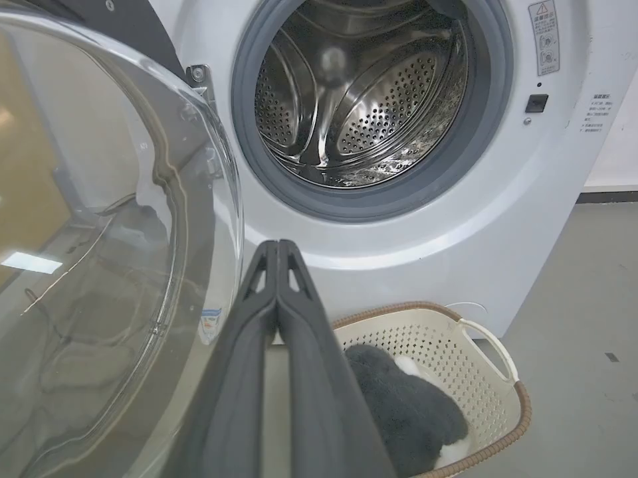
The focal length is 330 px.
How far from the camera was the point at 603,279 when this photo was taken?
856 millimetres

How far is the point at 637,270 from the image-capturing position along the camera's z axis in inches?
34.59

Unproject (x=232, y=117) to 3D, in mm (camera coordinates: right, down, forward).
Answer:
(-110, -154, 399)

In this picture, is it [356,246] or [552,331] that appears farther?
[552,331]

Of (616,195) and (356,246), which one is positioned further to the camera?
(616,195)

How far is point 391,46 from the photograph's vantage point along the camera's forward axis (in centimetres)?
66.8

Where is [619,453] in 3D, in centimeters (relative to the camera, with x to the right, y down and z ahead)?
(47.9, 34.2, 53.8)

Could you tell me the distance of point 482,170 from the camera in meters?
0.471

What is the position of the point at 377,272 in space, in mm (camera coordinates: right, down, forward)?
(93, 55, 548)

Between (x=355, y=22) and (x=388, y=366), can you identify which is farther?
(x=355, y=22)

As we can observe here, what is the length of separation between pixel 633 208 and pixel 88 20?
149.4cm

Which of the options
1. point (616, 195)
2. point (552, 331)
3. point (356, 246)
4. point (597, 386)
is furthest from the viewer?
point (616, 195)

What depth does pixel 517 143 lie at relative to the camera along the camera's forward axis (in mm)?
447

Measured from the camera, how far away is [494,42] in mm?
367

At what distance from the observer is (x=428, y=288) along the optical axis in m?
0.577

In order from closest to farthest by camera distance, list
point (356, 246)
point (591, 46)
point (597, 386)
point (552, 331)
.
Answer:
point (591, 46) < point (356, 246) < point (597, 386) < point (552, 331)

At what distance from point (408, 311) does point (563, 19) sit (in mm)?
447

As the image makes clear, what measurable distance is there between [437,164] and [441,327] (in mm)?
286

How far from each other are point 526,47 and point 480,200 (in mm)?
201

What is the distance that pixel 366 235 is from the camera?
524 millimetres

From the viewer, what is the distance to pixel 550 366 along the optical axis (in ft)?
2.188

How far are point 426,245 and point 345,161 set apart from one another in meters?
0.366

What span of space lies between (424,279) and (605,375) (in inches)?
16.74
